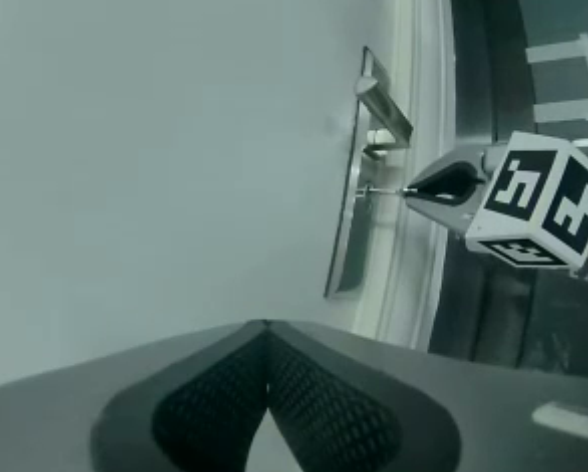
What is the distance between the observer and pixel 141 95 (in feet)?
0.549

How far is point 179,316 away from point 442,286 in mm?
569

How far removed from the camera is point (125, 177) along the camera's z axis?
0.171m

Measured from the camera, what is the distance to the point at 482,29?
607mm

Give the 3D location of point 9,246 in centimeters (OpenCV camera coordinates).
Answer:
(-15.3, 1.3, 12.7)

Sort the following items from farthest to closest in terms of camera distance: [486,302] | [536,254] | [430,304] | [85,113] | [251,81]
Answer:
1. [486,302]
2. [430,304]
3. [251,81]
4. [536,254]
5. [85,113]

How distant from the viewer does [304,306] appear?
32.1 cm

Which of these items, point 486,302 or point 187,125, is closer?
point 187,125

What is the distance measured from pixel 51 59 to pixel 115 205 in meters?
0.097

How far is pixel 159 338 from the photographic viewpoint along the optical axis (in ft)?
0.674

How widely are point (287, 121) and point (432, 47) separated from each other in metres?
0.375

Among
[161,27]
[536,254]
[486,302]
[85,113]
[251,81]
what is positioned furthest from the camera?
[486,302]

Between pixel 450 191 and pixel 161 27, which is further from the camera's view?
pixel 450 191

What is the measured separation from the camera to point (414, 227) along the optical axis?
0.419m

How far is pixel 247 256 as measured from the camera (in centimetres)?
25.6

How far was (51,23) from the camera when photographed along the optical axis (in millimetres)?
115

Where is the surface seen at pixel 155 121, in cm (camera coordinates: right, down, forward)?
(-9.2, -7.4, 17.8)

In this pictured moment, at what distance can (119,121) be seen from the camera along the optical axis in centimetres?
16.1

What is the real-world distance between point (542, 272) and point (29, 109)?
32.63 inches

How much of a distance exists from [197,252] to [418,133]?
1.200 feet

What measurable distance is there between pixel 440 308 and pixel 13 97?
720 millimetres

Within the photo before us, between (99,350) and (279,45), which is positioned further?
(279,45)

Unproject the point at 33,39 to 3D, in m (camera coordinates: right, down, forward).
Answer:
(-0.147, -0.104, 0.111)
